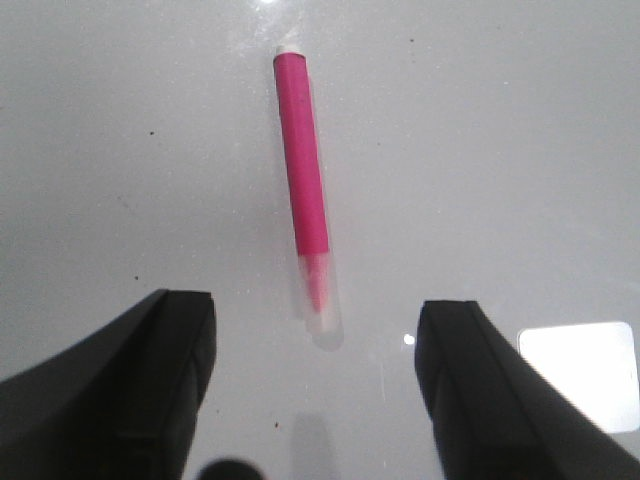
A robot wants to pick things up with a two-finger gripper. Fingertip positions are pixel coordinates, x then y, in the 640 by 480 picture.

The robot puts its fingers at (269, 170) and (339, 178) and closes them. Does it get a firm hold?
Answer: Yes

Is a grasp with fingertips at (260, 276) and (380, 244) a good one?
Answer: No

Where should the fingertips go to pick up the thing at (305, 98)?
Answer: [[264, 175], [343, 165]]

